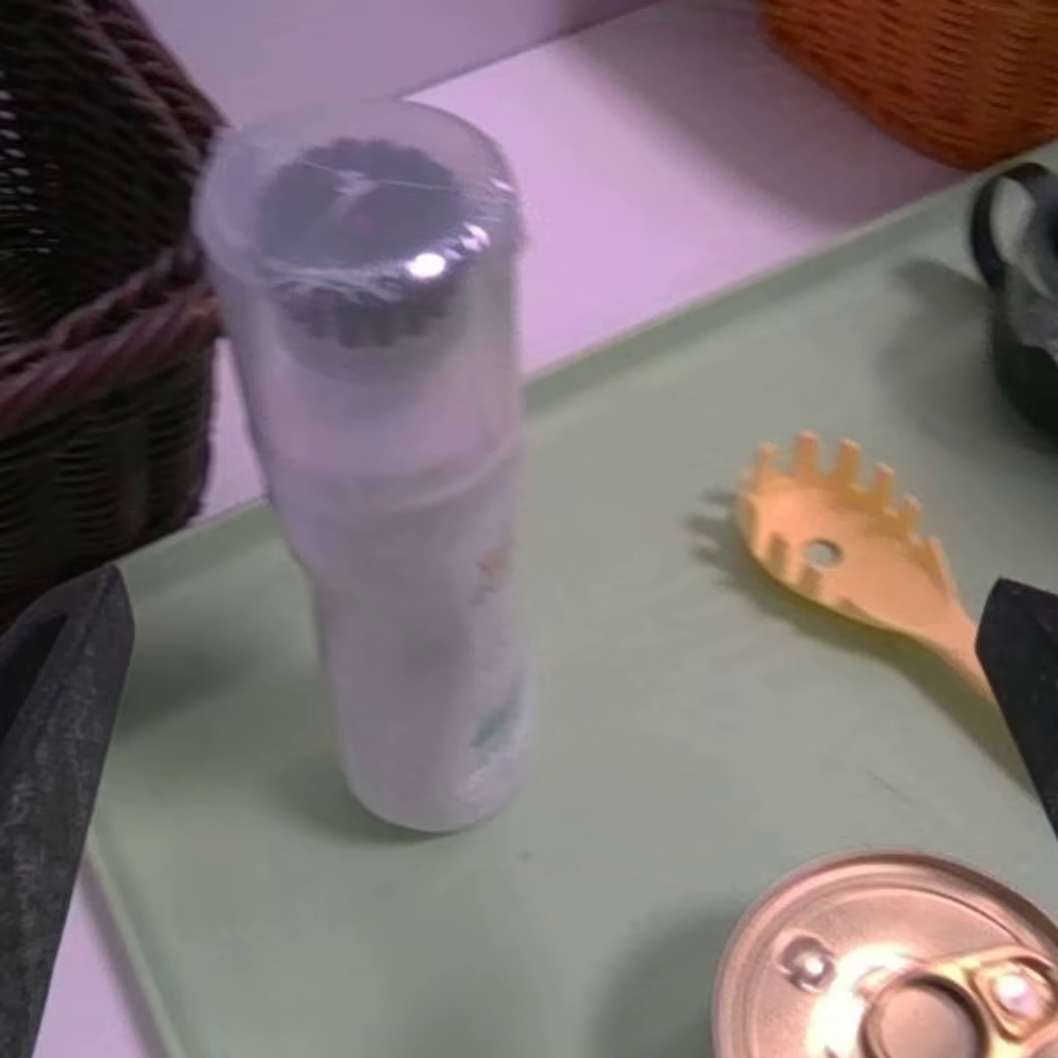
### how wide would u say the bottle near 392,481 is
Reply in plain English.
Width-wise, the bottle near 392,481 comes in at 0.038m.

